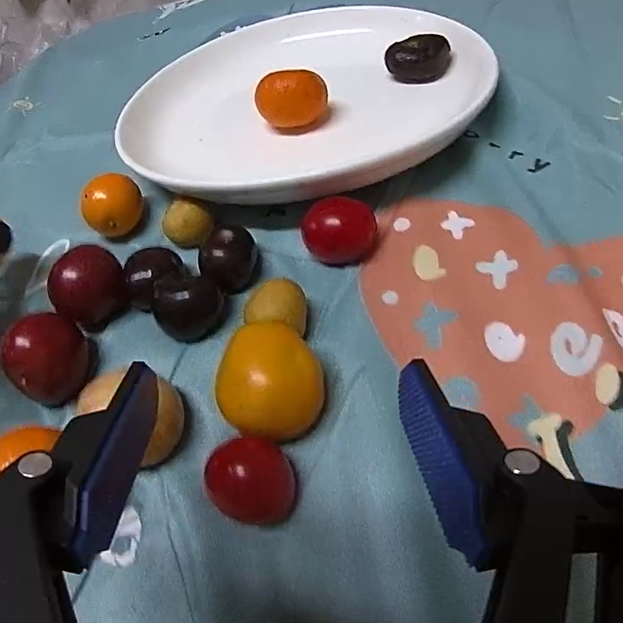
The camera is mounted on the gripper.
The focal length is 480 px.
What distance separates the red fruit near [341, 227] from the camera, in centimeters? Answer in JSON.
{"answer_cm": 20.4}

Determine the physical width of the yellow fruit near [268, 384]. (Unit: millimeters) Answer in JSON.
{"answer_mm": 36}

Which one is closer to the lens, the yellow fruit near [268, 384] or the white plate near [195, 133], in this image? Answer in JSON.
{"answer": "yellow fruit"}

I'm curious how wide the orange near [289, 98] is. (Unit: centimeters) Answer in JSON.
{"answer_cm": 4.4}

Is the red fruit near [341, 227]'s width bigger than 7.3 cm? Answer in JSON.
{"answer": false}

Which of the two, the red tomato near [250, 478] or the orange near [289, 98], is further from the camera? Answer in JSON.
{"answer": "orange"}

